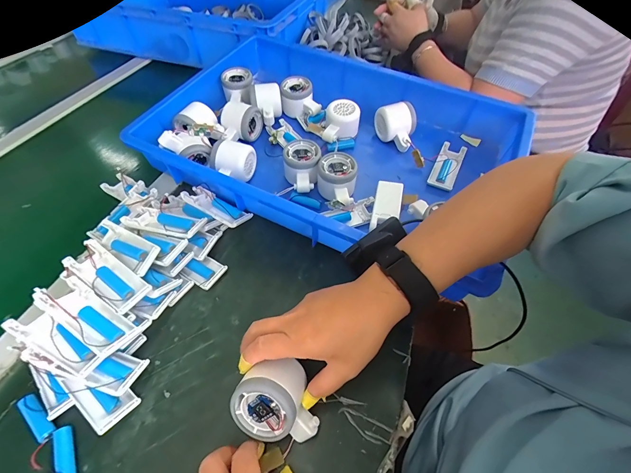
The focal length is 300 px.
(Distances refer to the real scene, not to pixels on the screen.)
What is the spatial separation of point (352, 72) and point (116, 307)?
1.772ft

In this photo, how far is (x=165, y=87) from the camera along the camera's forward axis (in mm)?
817

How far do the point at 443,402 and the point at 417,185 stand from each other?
31.9 centimetres

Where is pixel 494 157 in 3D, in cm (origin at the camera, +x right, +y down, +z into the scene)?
(30.4, -13.4, 51.0)

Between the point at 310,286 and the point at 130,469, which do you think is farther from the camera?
the point at 310,286

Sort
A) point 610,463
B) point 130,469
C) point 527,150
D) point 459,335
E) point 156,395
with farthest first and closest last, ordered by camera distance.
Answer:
point 459,335
point 527,150
point 156,395
point 130,469
point 610,463

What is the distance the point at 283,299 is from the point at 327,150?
0.279 meters

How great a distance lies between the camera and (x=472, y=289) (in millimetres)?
318

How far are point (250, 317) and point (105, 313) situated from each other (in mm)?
152

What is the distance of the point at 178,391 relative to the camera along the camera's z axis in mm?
316

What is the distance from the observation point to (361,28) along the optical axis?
2.532ft

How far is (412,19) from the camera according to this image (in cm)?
67.2

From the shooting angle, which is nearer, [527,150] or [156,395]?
[156,395]

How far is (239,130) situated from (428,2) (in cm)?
52.2

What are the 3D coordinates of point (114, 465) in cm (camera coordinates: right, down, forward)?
(-18.6, 21.2, 27.8)

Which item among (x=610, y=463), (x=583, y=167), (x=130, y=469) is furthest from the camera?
(x=130, y=469)

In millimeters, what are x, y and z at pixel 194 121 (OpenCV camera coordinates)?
(-195, -187, 486)

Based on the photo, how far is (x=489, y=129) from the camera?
517mm

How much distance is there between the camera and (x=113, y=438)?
0.289 metres

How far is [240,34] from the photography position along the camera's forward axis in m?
0.634

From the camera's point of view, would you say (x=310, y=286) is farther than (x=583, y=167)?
Yes

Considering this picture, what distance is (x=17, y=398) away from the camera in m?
0.302

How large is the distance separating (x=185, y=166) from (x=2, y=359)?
11.72 inches
